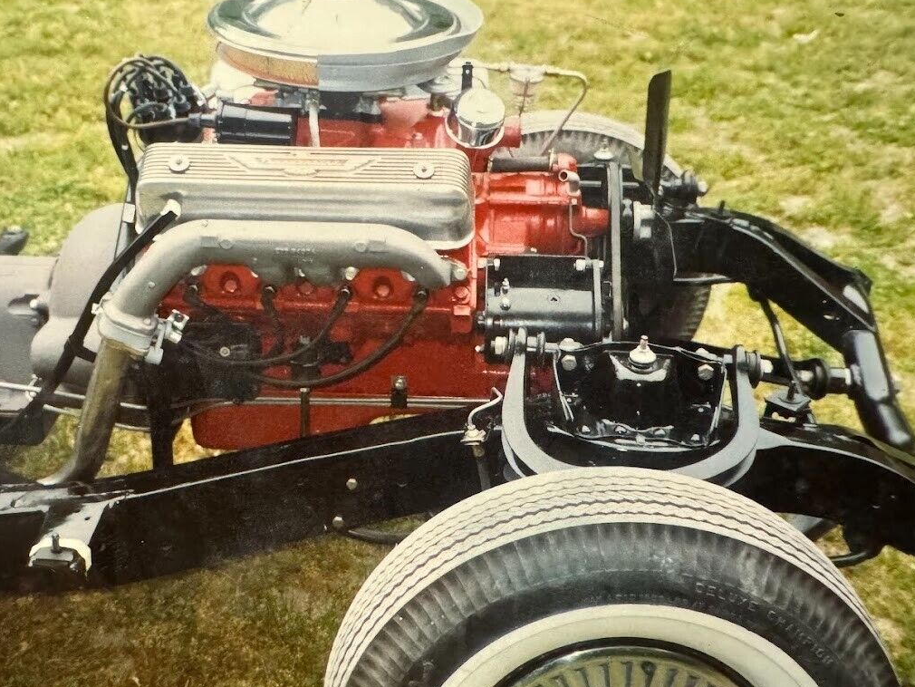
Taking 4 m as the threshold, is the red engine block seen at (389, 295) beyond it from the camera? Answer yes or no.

No

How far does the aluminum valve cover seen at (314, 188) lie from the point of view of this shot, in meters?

Around 1.964 m.

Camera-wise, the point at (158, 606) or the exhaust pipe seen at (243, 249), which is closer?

That's the exhaust pipe seen at (243, 249).

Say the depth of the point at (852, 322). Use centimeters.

Around 228.2 cm.

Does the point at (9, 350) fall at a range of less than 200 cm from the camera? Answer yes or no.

No

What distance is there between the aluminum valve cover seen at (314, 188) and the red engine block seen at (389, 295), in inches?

Estimated: 8.7 in.

